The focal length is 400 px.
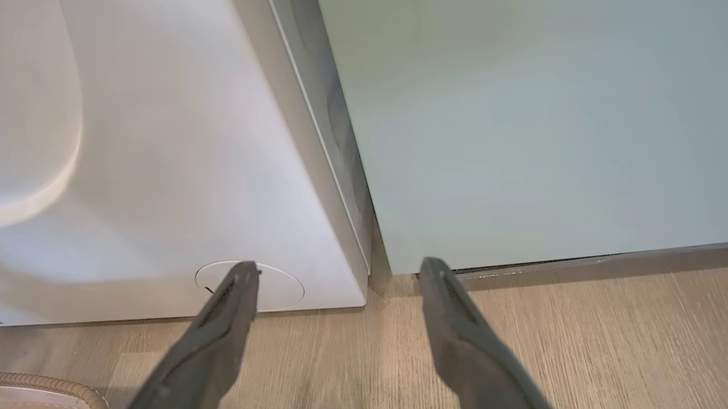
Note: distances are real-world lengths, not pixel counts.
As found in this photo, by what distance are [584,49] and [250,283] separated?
203 millimetres

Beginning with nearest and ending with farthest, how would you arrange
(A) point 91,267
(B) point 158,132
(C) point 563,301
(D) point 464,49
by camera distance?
1. (D) point 464,49
2. (B) point 158,132
3. (A) point 91,267
4. (C) point 563,301

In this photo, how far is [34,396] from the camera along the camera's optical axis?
31.7cm

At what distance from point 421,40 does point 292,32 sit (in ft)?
0.212

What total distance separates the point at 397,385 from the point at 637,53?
341 mm

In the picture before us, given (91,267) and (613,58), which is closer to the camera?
(613,58)

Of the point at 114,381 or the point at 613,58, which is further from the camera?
the point at 114,381

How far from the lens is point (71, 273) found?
38.8 cm

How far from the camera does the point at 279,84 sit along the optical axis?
0.715 ft

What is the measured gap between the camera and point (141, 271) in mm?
382

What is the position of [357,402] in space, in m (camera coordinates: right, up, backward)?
(-0.006, -0.200, -0.401)

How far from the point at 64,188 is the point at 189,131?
0.435 ft

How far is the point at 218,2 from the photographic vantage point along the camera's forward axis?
0.177 metres

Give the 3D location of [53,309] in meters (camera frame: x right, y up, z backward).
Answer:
(-0.391, -0.133, -0.467)

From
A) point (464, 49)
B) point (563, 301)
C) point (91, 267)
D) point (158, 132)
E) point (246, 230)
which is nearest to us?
point (464, 49)

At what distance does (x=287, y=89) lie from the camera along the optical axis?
8.78 inches

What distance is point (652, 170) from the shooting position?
0.911 ft

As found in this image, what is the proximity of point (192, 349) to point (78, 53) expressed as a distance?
0.661 ft

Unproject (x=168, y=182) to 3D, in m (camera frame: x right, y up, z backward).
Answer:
(-0.139, 0.015, -0.275)

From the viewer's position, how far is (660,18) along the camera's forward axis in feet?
0.637

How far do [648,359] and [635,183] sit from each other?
0.199 metres

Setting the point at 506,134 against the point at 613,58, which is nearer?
the point at 613,58

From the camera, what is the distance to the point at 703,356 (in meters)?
0.375
